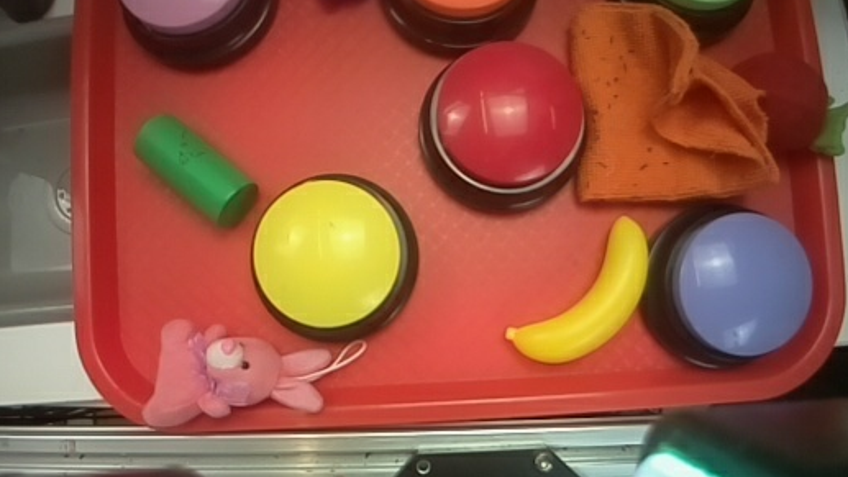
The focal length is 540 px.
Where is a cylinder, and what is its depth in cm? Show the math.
Location: (192, 171)
Opposite edges: (142, 126), (246, 214)
Apparent size = √((246 - 142)² + (214 - 126)²) = 136 px
Actual size ≈ 6.5 cm
Depth = focal length · actual size / apparent size = 540 · 6.5 / 136 = 25.8 cm
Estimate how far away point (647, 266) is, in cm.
28.0
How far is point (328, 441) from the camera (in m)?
0.279
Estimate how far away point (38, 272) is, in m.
0.291
